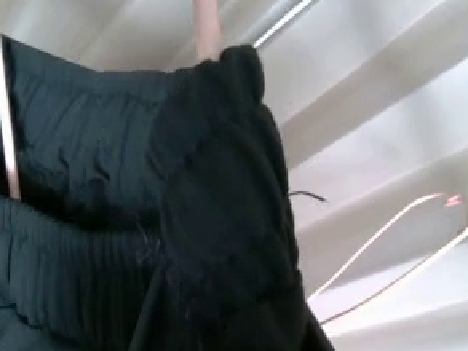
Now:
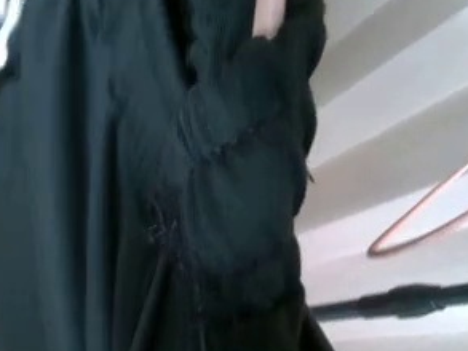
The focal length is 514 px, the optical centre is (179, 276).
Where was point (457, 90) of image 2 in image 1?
[305, 227]
